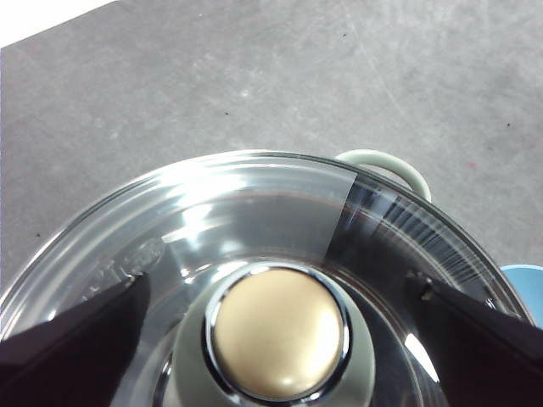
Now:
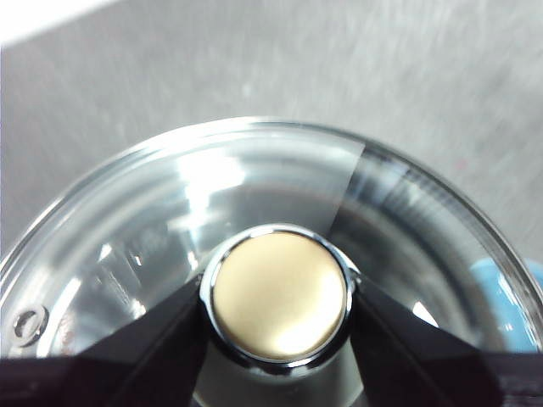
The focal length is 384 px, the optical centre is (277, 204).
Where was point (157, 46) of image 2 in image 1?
[152, 51]
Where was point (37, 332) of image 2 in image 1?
hidden
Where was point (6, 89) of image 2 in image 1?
out of view
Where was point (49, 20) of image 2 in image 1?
[42, 28]
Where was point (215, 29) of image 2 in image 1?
[211, 33]
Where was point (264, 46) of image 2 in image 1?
[262, 49]
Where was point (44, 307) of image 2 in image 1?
hidden
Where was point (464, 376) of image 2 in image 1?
on the gripper
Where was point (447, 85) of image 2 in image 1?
[452, 85]
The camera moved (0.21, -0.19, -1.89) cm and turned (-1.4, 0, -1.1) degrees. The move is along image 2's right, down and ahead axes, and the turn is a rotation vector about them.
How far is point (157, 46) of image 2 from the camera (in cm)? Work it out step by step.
Same point in image 1: (152, 51)
Lens distortion: small
Corrected for the turn = (152, 51) rotated by (1.4, 0, 1.1) degrees = (154, 38)
Disparity in y = 38 - 46 = -8 px, too small to triangulate
Depth: about 52.5 cm
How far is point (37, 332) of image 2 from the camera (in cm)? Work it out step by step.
Same point in image 1: hidden, so can't triangulate
Depth: about 16.5 cm
